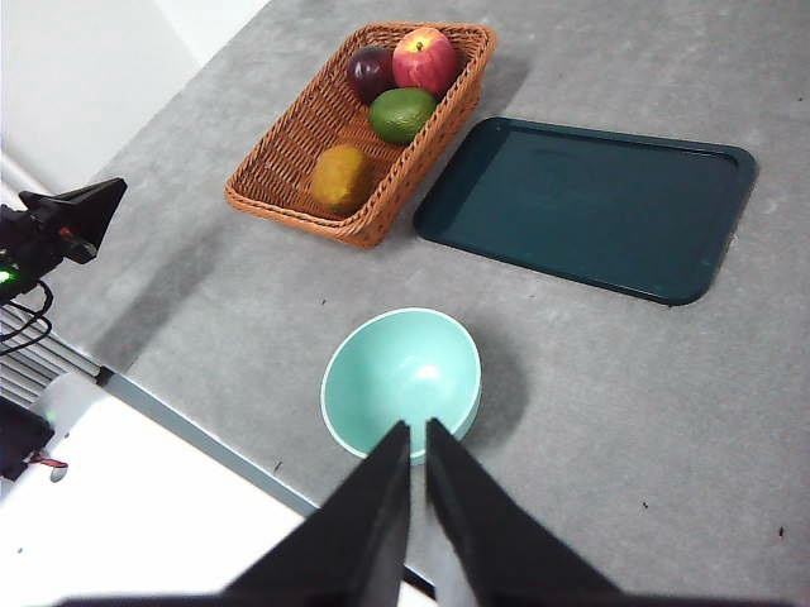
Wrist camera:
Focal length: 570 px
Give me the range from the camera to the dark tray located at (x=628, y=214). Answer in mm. About 481 millimeters.
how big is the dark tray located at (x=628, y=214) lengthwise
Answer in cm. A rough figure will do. About 26 centimeters.
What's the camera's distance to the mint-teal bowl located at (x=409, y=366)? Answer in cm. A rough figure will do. About 46 centimeters.
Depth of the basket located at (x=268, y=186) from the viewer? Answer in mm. About 618 millimeters.
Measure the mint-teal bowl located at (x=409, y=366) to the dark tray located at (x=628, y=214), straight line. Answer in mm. About 224 millimeters.
